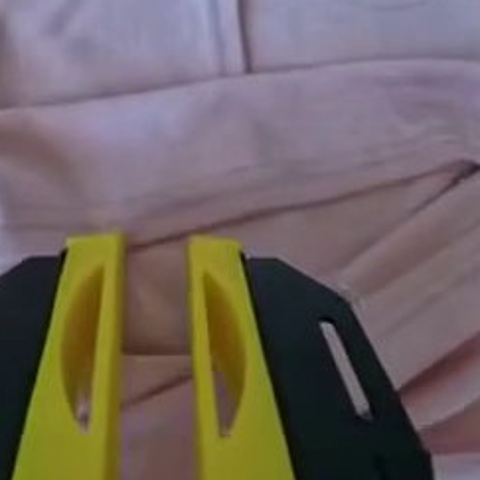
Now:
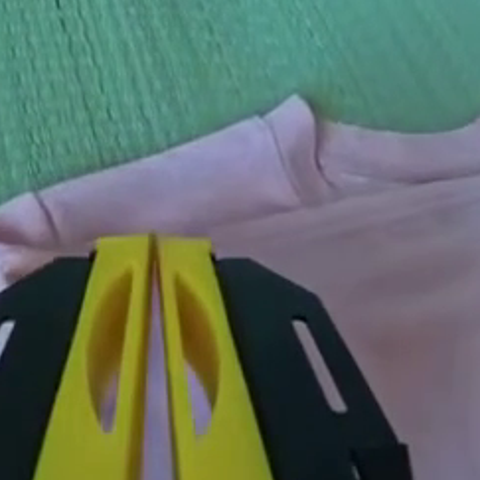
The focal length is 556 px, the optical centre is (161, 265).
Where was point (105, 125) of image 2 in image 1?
out of view
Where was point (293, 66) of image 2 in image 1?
out of view
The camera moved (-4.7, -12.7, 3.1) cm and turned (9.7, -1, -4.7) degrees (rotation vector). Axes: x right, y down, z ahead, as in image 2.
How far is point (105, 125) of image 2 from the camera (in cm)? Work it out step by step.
Same point in image 1: out of view, so can't triangulate
Estimated depth ≈ 26.4 cm
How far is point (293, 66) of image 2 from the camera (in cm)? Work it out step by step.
Same point in image 1: out of view, so can't triangulate
Estimated depth ≈ 32.8 cm
